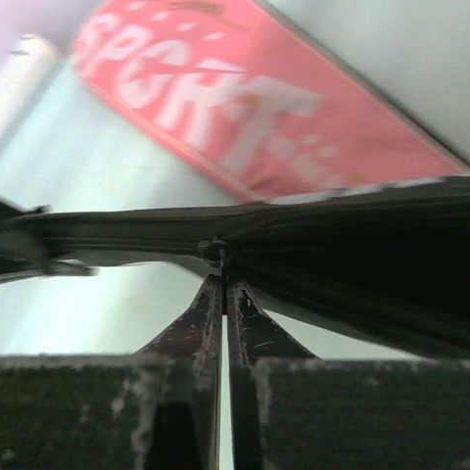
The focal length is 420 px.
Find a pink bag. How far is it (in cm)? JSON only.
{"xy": [201, 68], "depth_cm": 47.1}
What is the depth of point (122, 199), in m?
0.470
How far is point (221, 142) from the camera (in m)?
0.419
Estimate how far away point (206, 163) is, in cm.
42.4
